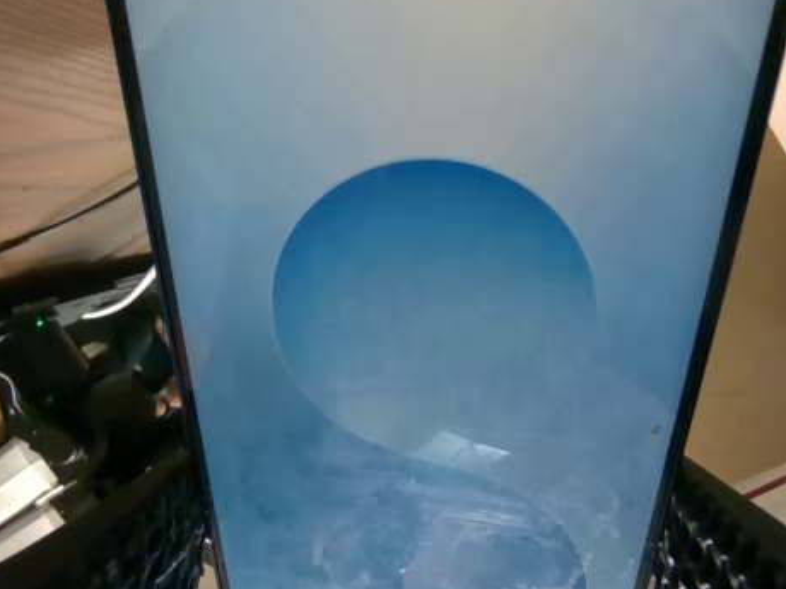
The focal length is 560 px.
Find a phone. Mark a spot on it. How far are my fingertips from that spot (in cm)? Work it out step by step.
Where the fingertips would meet: pixel (431, 482), depth ≈ 9.5 cm
Phone: pixel (450, 151), depth ≈ 6.8 cm
Forward = object depth − fingertip depth = 6.8 − 9.5 = -2.7 cm
Right of the fingertips ≈ 0.3 cm
Down from the fingertips ≈ -5.0 cm
Straight-line distance = √(forward² + right² + down²) = √((-2.7)² + 0.3² + (-5.0)²) = 5.7 cm
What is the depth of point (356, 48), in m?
0.064
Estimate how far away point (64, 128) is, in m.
0.291
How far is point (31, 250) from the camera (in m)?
0.410
